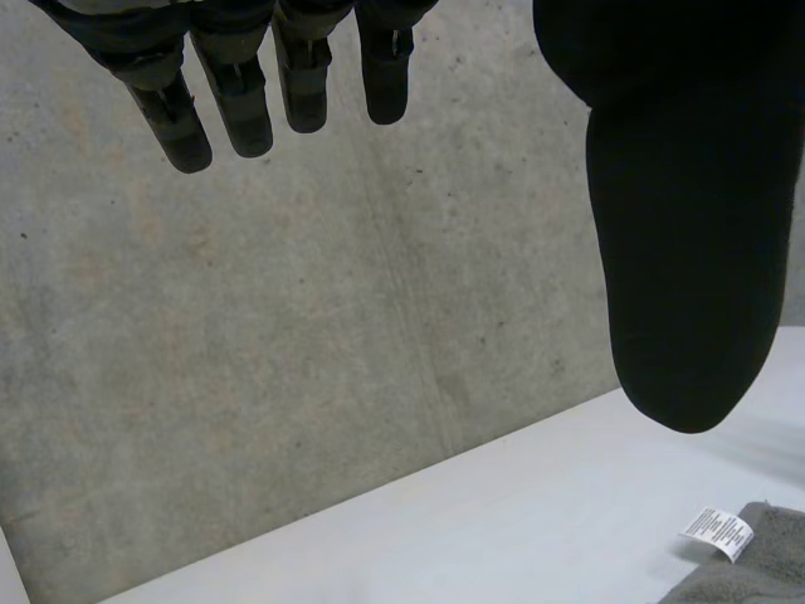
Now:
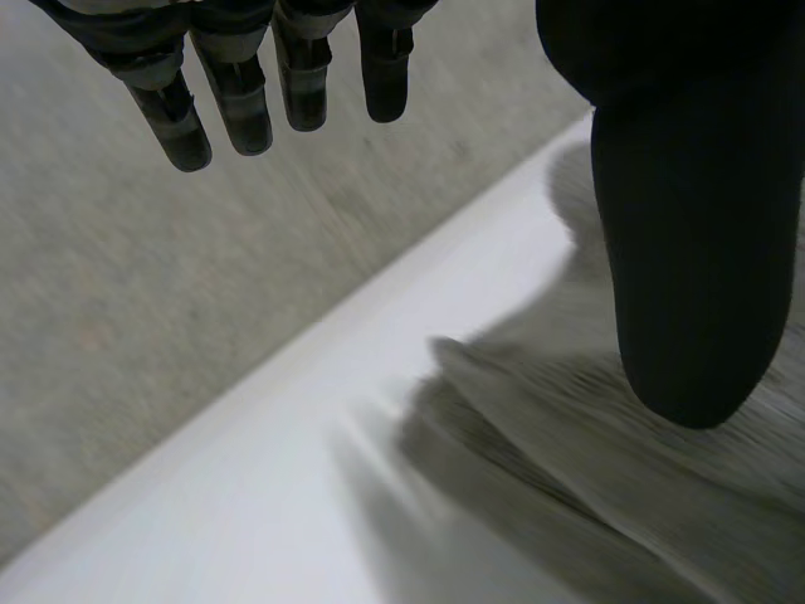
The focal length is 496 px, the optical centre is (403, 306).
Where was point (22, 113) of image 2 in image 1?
[173, 241]
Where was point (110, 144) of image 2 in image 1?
[227, 283]
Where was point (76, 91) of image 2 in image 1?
[221, 236]
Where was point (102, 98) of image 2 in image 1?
[238, 248]
